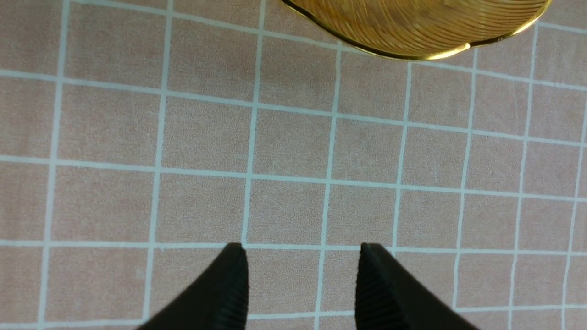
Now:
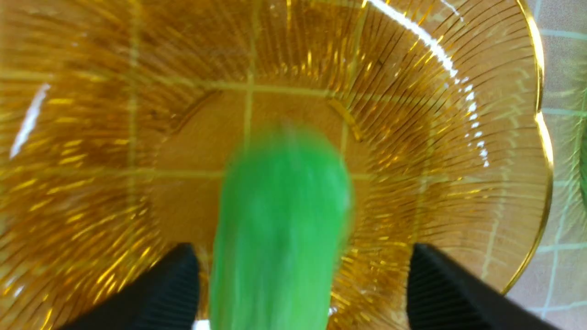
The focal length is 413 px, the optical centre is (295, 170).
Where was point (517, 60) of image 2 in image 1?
out of view
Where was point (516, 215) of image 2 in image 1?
out of view
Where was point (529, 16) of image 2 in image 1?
out of view
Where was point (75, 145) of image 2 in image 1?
out of view
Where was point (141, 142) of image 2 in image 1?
out of view
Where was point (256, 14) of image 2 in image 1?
out of view
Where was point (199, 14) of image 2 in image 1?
out of view
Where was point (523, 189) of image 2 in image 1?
out of view
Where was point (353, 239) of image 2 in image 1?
out of view
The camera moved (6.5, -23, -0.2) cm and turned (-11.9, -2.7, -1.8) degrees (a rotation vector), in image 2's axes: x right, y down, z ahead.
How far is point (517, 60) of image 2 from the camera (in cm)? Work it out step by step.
Match in image 1: out of view, so can't triangulate
Depth by eye ≈ 21.1 cm
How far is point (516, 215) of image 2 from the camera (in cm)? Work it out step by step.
Match in image 1: out of view, so can't triangulate
Depth by eye ≈ 24.3 cm
